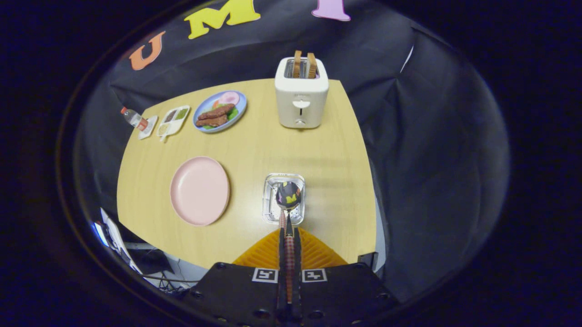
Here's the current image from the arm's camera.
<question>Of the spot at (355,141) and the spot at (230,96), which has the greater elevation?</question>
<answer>the spot at (230,96)</answer>
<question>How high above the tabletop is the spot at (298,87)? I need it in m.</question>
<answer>0.171m</answer>
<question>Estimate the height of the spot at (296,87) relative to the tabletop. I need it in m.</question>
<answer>0.170m</answer>
